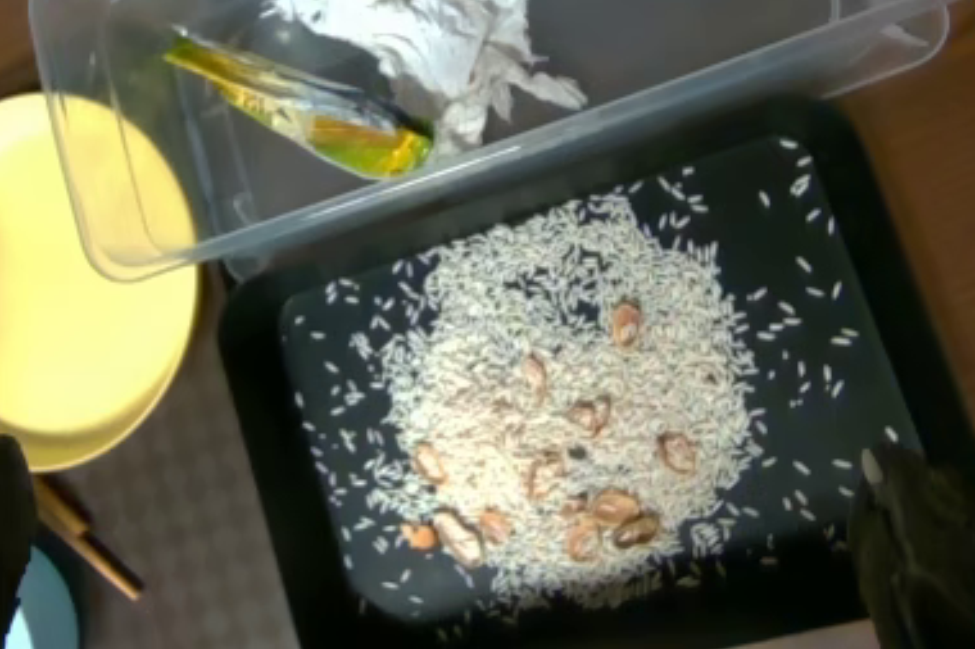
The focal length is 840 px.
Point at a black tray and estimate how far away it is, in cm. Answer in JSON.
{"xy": [732, 157], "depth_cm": 34.8}
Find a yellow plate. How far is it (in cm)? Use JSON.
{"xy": [37, 345], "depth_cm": 42.7}
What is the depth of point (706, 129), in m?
0.351
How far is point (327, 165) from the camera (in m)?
0.394
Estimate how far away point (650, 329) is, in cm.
35.1
